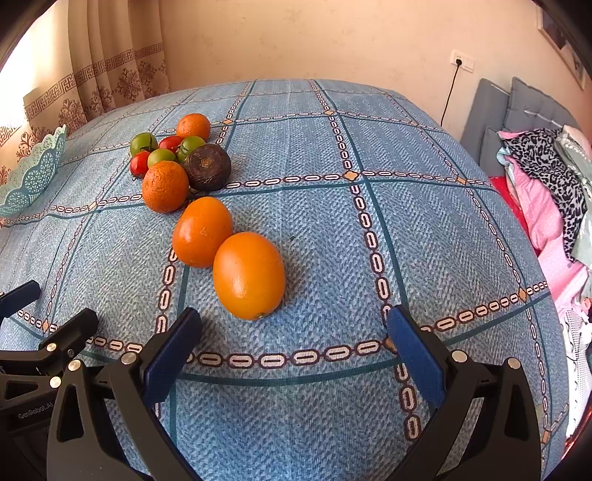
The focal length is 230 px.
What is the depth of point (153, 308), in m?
0.111
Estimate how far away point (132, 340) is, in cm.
9.8
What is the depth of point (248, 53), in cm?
76.1
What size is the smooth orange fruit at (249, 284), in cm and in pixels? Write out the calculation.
Actual span ≈ 4.1 cm
Edges: (249, 232), (249, 320)
Span in pixels = 320 - 232 = 88 px
